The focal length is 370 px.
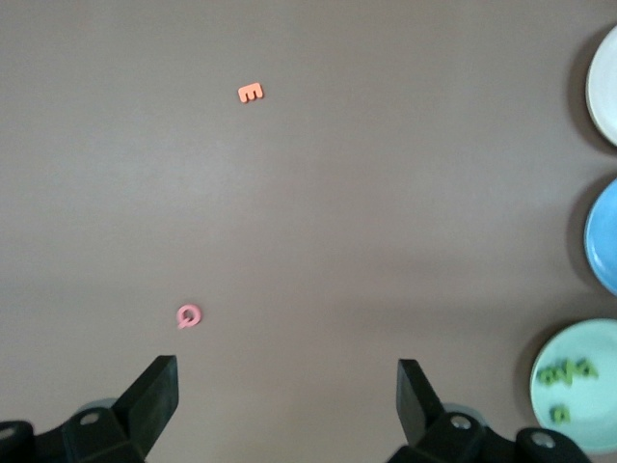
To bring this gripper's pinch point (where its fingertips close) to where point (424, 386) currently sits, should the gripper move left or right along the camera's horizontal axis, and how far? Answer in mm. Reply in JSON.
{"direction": "right", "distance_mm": 48}

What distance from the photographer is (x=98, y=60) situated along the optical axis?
0.52 metres

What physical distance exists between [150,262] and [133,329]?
0.340ft

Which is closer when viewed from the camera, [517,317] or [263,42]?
[263,42]

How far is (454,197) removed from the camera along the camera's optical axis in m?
0.55

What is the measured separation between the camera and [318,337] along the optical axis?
1.826 ft

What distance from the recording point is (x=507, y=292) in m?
0.56

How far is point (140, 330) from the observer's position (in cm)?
55.1

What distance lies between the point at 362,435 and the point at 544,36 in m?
0.65

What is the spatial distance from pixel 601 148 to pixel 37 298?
0.86 meters

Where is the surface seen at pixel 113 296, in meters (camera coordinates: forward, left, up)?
(0.547, 0.292, -0.090)

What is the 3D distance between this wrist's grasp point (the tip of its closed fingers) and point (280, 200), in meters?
0.40

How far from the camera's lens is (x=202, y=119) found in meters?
0.53

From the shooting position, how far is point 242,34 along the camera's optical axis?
52.2cm

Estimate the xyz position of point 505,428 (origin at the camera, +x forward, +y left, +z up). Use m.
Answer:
(0.572, -0.300, -0.298)

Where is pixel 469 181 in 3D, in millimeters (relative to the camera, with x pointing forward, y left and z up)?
(544, -230, 79)

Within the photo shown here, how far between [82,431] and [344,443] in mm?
552

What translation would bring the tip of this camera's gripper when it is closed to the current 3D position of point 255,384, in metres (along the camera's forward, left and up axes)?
(0.396, 0.073, -0.161)

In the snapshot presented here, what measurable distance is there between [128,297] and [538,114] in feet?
2.15

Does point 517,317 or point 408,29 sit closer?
point 408,29

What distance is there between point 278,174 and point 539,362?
0.47 meters

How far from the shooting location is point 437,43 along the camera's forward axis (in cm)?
52.8

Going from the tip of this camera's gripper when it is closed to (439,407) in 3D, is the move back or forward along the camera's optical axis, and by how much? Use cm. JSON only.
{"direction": "back", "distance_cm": 4.9}

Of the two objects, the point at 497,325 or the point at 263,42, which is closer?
the point at 263,42

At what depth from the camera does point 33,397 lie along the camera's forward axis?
0.56 meters
